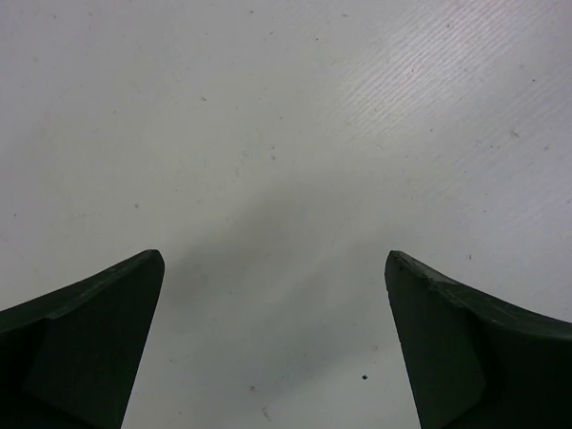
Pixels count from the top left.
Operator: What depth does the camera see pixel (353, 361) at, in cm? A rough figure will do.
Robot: Looks like 25 cm.
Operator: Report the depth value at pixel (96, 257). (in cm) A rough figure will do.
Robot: Around 27 cm.
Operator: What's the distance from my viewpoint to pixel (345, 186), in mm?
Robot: About 235 mm.
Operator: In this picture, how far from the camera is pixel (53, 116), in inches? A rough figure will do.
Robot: Roughly 10 in from the viewpoint.
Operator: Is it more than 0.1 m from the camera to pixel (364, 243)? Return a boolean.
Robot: True
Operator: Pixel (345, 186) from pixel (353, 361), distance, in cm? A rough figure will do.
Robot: Somewhere around 12 cm.
